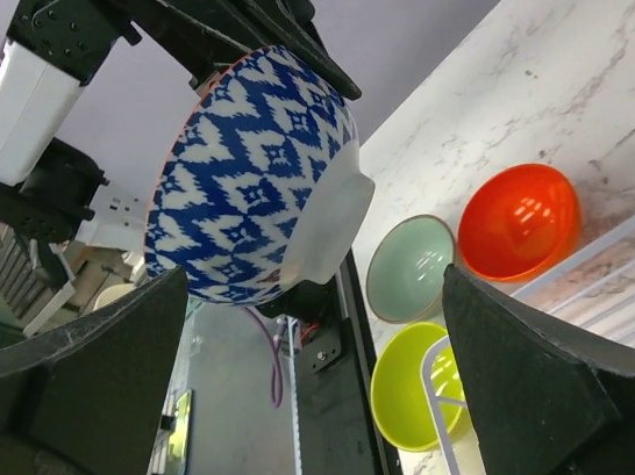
**Question:** To reach the glossy red round bowl at 520,228 from the image centre, should the gripper move towards or away from the image's left edge?
**Answer:** Away from.

**Question:** Is it true that the pale grey-green bowl at 413,254 is anywhere but the right half of the image?
**Answer:** No.

